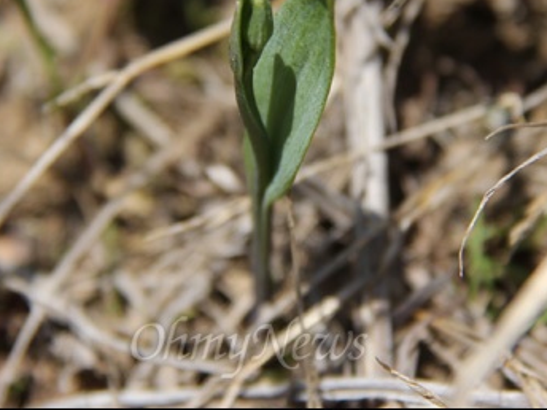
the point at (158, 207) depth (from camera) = 0.35 m
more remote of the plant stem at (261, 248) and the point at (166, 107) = The point at (166, 107)
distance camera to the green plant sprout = 0.25 m
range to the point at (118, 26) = 0.38 m
